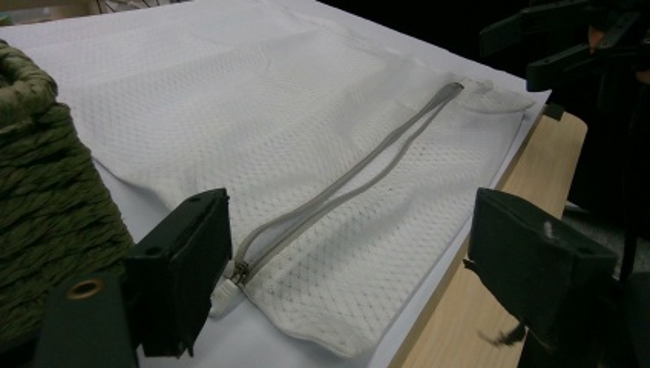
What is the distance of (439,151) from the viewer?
1.028ft

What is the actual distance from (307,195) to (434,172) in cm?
11.9

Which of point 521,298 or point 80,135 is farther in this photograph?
point 80,135

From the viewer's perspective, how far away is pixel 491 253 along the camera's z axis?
84 mm

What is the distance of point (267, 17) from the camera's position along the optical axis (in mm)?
514

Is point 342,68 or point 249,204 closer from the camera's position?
point 249,204

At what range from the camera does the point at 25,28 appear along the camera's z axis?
0.36m

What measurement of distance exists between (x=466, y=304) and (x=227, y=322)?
5.84 inches

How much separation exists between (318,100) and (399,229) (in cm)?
17.4

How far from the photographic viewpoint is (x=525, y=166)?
33.5 cm

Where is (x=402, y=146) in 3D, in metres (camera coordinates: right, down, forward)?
(0.072, -0.035, 0.311)

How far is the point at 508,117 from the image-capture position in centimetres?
38.6

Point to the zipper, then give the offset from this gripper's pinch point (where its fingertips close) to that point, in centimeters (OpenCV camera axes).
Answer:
(345, 184), offset (0.6, -0.7, 14.7)

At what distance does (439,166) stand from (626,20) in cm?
18.3

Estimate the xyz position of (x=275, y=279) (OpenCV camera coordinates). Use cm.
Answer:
(-2.8, 5.3, 18.5)

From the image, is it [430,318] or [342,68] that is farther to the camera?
[342,68]

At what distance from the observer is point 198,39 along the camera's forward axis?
41.8 centimetres

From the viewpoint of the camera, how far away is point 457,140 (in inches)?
13.05
